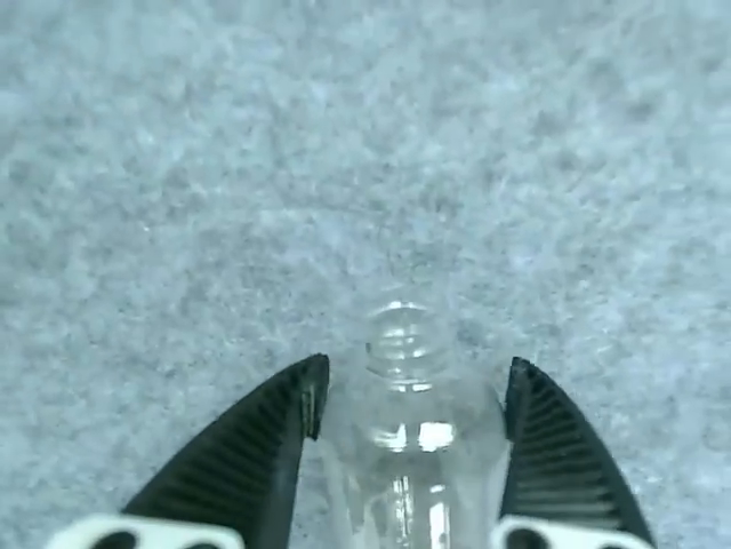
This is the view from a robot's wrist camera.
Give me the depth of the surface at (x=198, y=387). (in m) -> approximately 0.138 meters
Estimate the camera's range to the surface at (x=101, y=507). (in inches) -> approximately 6.3 inches
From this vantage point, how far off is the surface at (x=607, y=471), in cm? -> approximately 8.7 centimeters
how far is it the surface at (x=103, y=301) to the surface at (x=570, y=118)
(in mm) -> approximately 115 millimeters
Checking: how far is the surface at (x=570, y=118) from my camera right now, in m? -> approximately 0.104 meters
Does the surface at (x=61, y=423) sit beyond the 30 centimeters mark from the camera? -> no
